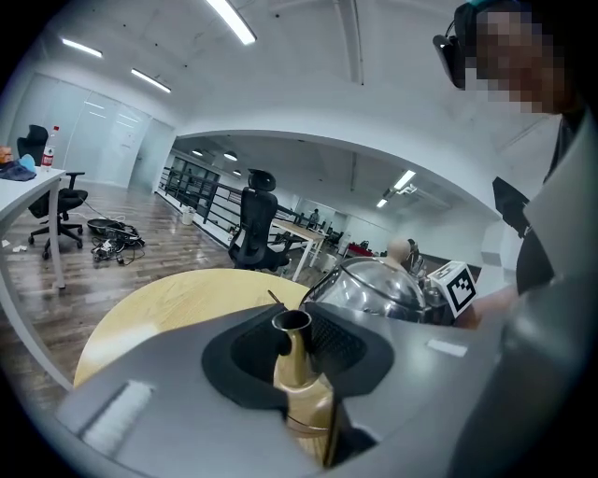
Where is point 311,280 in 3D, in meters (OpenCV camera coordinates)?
(0.240, 0.760, 2.356)

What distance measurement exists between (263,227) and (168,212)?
2.978 metres

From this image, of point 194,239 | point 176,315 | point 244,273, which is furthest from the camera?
point 194,239

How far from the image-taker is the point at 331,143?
1807 mm

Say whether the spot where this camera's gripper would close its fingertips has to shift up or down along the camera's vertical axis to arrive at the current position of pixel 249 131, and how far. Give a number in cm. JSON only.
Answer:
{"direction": "up", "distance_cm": 203.7}

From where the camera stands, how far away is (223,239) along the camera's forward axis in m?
2.342

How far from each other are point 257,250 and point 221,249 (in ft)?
4.295

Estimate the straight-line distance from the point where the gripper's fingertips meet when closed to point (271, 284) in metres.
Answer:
0.332

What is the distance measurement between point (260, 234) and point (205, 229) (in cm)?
191.3

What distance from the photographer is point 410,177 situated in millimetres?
2652

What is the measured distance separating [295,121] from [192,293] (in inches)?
99.59

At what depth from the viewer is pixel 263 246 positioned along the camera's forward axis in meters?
1.157

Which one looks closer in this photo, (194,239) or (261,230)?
(261,230)

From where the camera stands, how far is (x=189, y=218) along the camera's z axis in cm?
232.1

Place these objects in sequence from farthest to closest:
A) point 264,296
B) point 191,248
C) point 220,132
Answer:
point 220,132
point 191,248
point 264,296

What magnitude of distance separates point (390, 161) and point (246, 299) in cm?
220.0

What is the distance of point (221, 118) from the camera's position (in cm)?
242.5

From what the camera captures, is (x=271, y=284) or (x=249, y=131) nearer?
(x=271, y=284)

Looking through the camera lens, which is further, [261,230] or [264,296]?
[261,230]

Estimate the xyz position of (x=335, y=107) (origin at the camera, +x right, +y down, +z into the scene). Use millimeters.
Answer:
(577, -1945, 1648)

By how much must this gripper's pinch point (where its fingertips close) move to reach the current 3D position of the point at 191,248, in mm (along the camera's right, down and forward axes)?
(-1484, 118, 1573)

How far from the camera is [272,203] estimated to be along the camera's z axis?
3.332ft

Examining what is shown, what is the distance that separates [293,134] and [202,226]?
2.351 metres

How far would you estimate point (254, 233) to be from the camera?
1181 mm

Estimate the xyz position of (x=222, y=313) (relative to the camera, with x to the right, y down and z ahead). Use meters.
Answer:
(-0.144, 0.148, 0.234)

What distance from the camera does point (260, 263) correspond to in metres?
1.148
